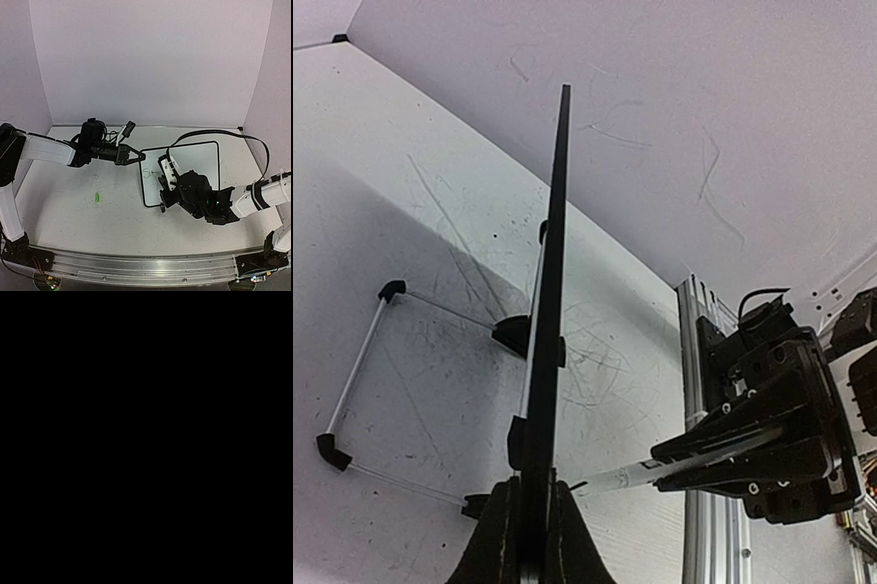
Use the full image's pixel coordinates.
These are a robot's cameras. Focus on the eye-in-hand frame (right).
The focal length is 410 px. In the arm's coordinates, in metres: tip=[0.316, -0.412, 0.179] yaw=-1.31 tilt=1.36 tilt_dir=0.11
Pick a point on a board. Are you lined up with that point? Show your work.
Board: pixel (552, 244)
Going straight down, the gripper lands at: (365, 564)
Offset right in the picture: about -0.011 m (as if seen from straight overhead; perspective puts the point's pixel right of the landing spot)
Offset up in the picture: about 0.068 m
Picture right, in the arm's axes = (cos(yaw), sin(yaw)) = (cos(-1.31), sin(-1.31)) = (0.258, -0.966)
Picture up, in the arm's axes = (-sin(yaw), cos(yaw)) = (0.966, 0.258)
Move = offset right * picture right + offset up * picture up = -0.011 * (0.258, -0.966) + 0.068 * (0.966, 0.258) = (0.063, 0.028) m
Target = tip + move = (0.316, -0.412) + (0.063, 0.028) = (0.379, -0.384) m
Distance to move = sqrt(0.063^2 + 0.028^2) = 0.069 m
Lined up (within 0.02 m)? 0.069 >= 0.02, so no
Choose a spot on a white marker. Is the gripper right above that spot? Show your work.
White marker: pixel (636, 476)
Going straight down, the gripper lands at: (365, 564)
Offset right in the picture: about 0.067 m
Offset up in the picture: about 0.029 m
Picture right, in the arm's axes = (cos(yaw), sin(yaw)) = (cos(-1.31), sin(-1.31)) = (0.258, -0.966)
Picture up, in the arm's axes = (-sin(yaw), cos(yaw)) = (0.966, 0.258)
Move = offset right * picture right + offset up * picture up = 0.067 * (0.258, -0.966) + 0.029 * (0.966, 0.258) = (0.045, -0.057) m
Target = tip + move = (0.316, -0.412) + (0.045, -0.057) = (0.361, -0.469) m
Distance to move = sqrt(0.045^2 + (-0.057)^2) = 0.073 m
Lined up (within 0.02 m)? 0.073 >= 0.02, so no
